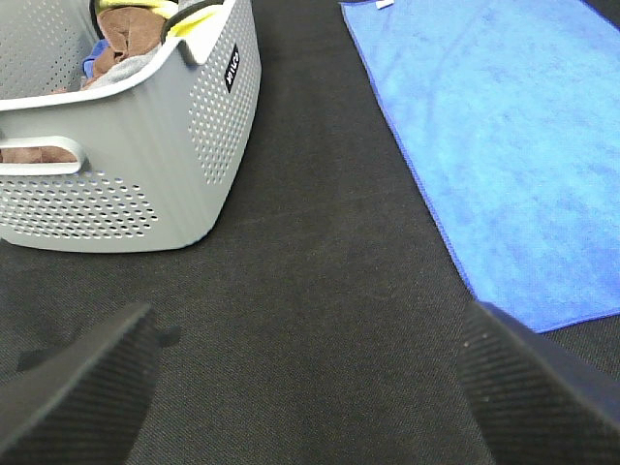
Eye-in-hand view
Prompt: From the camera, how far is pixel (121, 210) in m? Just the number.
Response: 0.405

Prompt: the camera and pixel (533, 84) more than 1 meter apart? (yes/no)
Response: No

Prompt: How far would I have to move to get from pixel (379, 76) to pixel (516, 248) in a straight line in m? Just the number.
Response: 0.293

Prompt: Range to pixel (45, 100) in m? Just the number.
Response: 0.320

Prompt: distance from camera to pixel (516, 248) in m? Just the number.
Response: 0.424

